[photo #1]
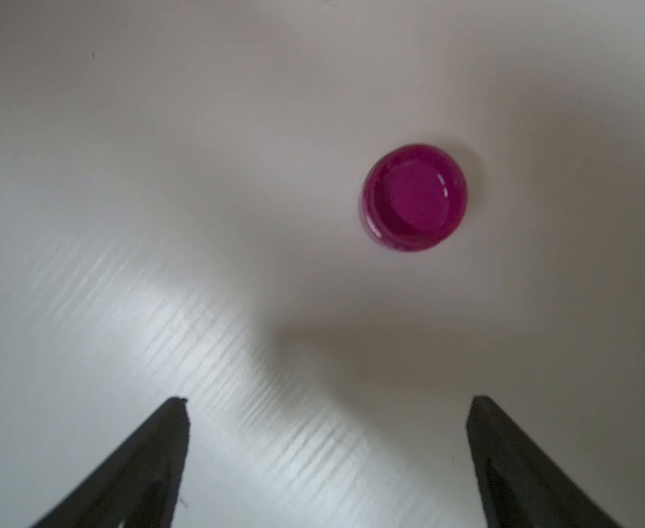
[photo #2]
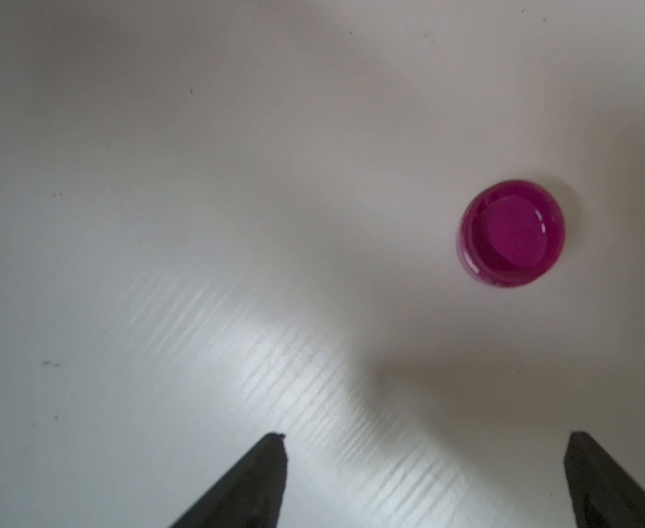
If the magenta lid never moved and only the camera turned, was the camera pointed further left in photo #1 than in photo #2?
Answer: No
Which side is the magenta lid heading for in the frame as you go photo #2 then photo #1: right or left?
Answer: Left
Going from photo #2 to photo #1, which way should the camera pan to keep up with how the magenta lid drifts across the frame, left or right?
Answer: Left
